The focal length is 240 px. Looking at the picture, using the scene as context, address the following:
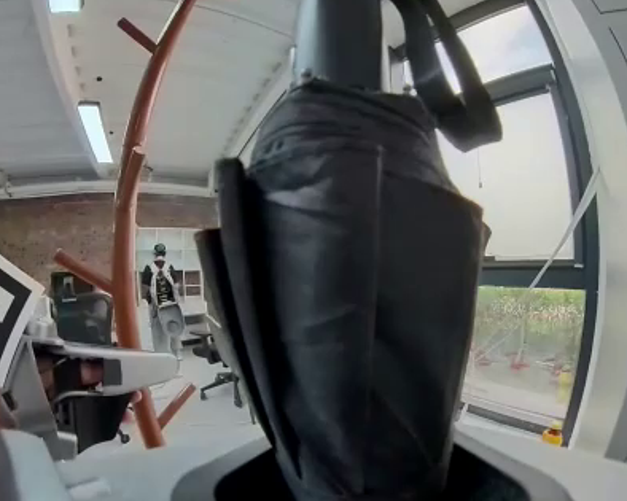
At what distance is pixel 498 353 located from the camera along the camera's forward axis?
779mm

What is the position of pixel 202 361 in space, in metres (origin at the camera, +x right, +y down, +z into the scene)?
(-1.469, 1.339, 2.835)

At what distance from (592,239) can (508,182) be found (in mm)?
410

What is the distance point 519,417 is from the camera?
0.59m

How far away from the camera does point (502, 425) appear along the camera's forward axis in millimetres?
623

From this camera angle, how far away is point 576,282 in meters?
0.52

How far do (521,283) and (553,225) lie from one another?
0.870 ft

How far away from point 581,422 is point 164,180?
17.007 ft

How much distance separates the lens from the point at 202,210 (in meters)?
4.07

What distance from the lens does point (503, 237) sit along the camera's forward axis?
2.626 ft

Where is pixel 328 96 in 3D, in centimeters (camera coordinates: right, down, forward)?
(0.3, -4.4, 6.5)

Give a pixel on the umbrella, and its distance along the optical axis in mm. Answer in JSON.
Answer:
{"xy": [363, 253], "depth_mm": 55}

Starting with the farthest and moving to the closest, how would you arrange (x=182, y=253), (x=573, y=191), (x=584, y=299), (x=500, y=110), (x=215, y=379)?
(x=182, y=253) > (x=215, y=379) > (x=500, y=110) > (x=573, y=191) > (x=584, y=299)

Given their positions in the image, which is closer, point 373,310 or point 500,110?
point 373,310

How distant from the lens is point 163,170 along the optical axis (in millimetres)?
3688

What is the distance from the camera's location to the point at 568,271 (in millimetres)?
549

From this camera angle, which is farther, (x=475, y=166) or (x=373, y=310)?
(x=475, y=166)

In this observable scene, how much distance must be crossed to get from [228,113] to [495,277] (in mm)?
2964
